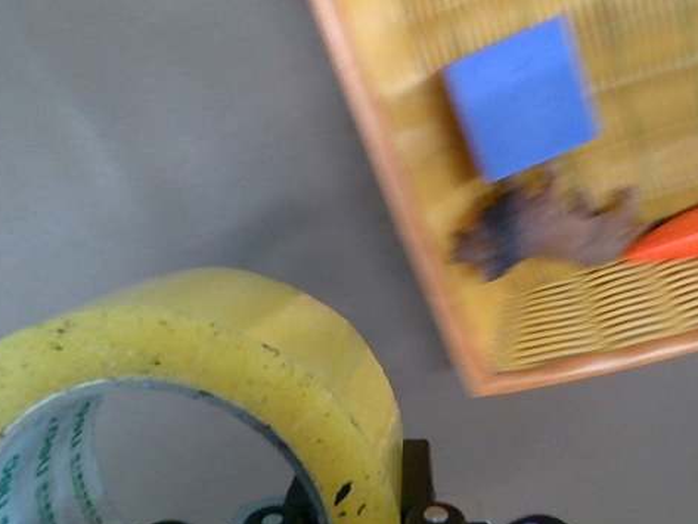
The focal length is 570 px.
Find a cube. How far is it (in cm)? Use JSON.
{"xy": [518, 96], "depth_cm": 27.7}
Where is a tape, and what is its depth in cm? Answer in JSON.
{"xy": [233, 338], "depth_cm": 11.1}
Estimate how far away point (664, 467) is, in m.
0.415
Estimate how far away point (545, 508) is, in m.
0.436
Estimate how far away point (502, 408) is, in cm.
41.0
